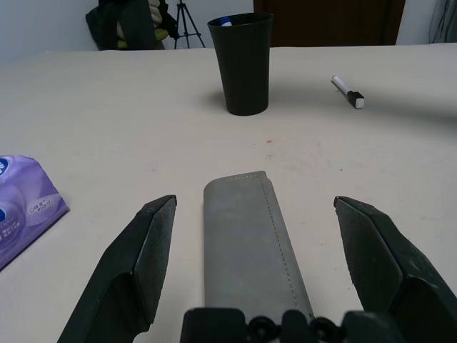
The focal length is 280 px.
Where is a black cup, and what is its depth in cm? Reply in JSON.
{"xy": [241, 43], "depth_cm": 32.0}
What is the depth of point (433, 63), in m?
0.453
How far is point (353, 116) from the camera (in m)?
0.350
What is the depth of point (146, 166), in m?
0.315
